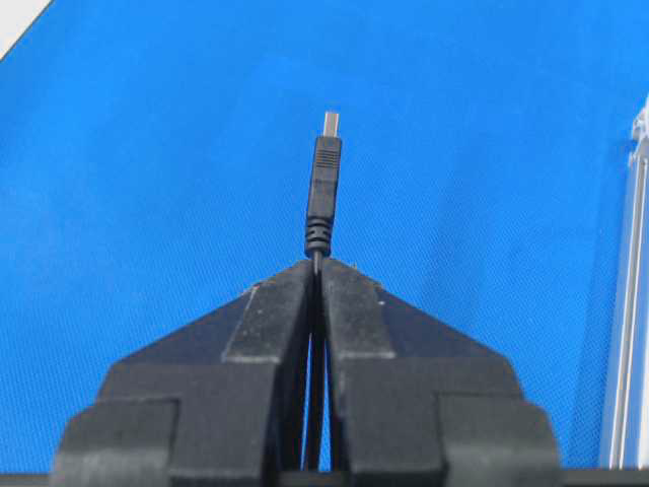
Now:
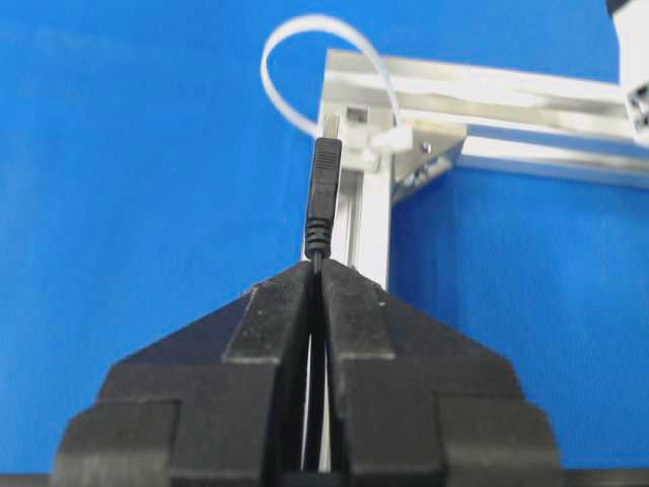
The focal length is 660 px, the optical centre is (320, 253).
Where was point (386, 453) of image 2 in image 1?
on the gripper
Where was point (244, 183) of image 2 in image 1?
[574, 188]
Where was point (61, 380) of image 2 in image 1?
hidden
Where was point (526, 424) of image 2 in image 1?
on the gripper
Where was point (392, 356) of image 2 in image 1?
on the gripper
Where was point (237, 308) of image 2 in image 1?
on the gripper
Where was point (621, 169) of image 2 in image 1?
out of view
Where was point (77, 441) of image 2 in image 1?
on the gripper
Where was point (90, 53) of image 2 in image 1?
[428, 42]
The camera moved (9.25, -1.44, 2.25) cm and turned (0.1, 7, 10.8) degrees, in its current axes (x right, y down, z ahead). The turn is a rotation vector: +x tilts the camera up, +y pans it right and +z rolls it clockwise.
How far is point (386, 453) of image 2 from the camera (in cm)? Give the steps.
Same point in image 1: it moves with the camera, so can't triangulate
Depth by eye ~ 7.6 cm
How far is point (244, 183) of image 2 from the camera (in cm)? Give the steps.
Same point in image 1: (574, 188)
Lens distortion: small
Without the rotation = (574, 188) rotated by (-0.1, -7, -10.8) degrees = (470, 154)
Disparity in x = 470 - 244 = 226 px
Pixels from centre = 470 - 320 = 150 px
Depth = (focal length * move right - pixels from centre * move ahead) / disparity = (660 * 9.25 - 150 * 2.25) / 226 = (6105 - 337.5) / 226 = 5767.5 / 226 = 25.5 cm
